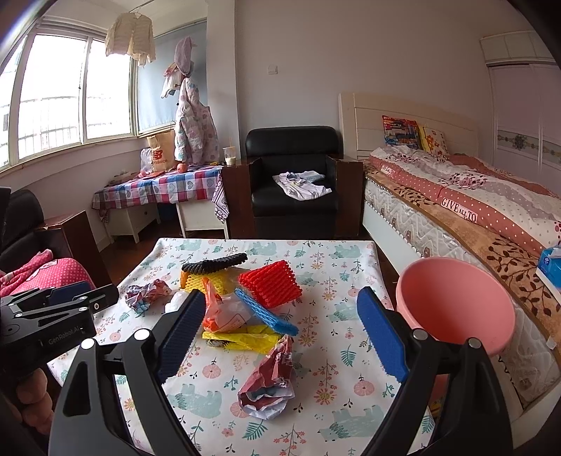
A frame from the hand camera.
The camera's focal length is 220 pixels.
**Camera distance of the yellow wrapper at (242,339) in metres? Answer in JSON.**
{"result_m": 0.23}

**Camera distance of the spot at pixel (108,266) in metres? Answer in JSON.**
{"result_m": 1.27}

**Camera distance of the pink bin at (455,305) in metres? Answer in JSON.**
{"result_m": 0.31}

